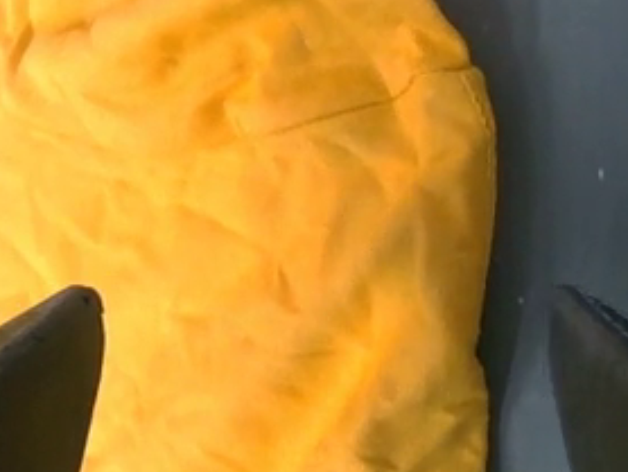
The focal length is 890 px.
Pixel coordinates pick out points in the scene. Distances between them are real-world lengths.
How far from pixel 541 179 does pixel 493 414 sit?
0.154ft

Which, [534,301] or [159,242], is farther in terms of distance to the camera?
[159,242]

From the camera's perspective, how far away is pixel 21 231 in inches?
9.77

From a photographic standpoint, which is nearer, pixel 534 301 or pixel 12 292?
pixel 534 301

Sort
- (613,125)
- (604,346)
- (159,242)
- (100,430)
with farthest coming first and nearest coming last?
1. (100,430)
2. (159,242)
3. (613,125)
4. (604,346)

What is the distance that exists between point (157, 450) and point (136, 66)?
0.10 meters

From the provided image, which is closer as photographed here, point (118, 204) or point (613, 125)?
point (613, 125)

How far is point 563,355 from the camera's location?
5.60 inches

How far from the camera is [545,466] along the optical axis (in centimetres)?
16.8

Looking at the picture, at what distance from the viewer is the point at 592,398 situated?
0.12m

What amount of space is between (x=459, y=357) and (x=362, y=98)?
5.4 cm

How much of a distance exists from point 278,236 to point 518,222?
0.180 feet

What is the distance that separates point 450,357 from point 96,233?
0.350 ft

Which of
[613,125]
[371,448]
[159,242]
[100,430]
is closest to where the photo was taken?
[613,125]

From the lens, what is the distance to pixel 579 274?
0.16m

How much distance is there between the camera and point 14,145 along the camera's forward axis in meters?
0.24

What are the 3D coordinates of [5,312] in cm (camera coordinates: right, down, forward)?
(-8.8, 2.2, 25.9)

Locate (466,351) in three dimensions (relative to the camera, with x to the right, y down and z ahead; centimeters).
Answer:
(2.8, 2.1, 16.5)

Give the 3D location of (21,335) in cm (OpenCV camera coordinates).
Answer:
(-3.8, 1.3, 11.8)

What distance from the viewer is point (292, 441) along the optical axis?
0.645 feet

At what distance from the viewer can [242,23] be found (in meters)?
0.18

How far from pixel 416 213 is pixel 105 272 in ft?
0.32

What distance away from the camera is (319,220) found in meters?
0.18
